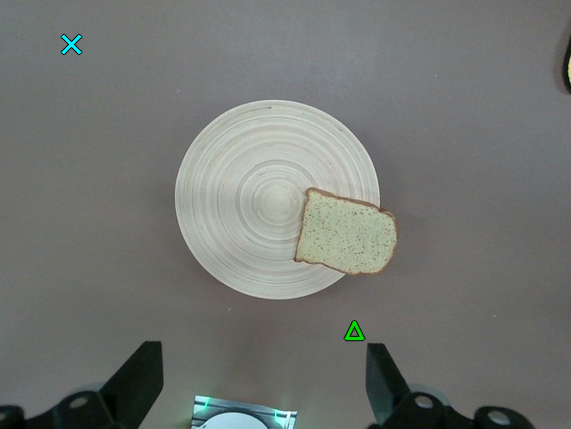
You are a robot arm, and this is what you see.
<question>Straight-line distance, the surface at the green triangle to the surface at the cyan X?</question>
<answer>627 millimetres</answer>
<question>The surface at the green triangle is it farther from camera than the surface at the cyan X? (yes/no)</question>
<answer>yes</answer>
